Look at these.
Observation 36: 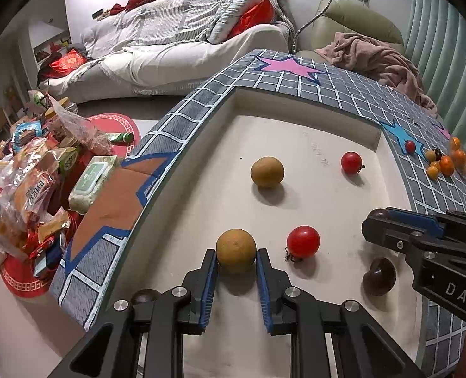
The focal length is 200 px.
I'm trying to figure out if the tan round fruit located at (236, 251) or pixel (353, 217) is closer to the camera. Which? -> It's the tan round fruit located at (236, 251).
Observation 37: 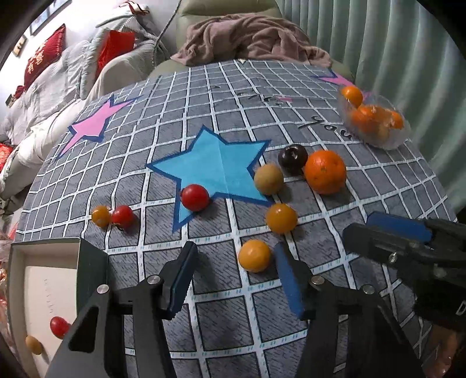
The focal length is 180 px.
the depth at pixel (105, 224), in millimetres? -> 137 millimeters.
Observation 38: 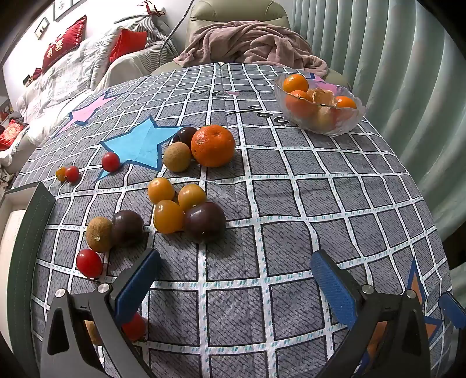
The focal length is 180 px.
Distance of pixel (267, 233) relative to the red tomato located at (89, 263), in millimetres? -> Looks like 129 millimeters.
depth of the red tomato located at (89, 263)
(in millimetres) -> Depth: 87 millimeters.
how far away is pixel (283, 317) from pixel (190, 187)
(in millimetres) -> roughly 106 millimeters
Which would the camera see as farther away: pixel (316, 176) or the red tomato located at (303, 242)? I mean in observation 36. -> The more distant is pixel (316, 176).
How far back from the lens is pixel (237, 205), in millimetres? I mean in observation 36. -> About 154 millimeters from the camera.
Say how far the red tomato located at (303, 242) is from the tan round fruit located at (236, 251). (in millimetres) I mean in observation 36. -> ~43 millimeters
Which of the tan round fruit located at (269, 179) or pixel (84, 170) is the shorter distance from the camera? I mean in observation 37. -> The tan round fruit located at (269, 179), by the look of it.
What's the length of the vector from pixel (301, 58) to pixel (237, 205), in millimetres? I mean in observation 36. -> Straight line: 597 millimeters.
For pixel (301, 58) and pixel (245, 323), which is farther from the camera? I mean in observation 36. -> My answer is pixel (301, 58).
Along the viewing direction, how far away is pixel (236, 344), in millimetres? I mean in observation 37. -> Somewhere near 89 millimeters.
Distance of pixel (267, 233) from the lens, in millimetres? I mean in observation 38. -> Maybe 122 millimeters.
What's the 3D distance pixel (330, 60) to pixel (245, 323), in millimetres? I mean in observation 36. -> Roughly 1015 millimeters in a straight line.
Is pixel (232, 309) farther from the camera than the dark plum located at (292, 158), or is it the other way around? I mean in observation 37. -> The dark plum located at (292, 158).
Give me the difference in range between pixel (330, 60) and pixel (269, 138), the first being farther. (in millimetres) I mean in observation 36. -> 481 millimeters, approximately.
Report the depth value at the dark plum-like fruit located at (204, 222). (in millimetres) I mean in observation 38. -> Roughly 109 millimeters from the viewpoint.
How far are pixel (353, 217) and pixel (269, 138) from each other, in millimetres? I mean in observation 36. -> Just about 120 millimeters.
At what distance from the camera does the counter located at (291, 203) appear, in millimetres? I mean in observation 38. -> 138 millimeters, roughly.
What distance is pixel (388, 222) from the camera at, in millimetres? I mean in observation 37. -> 98 millimeters from the camera.
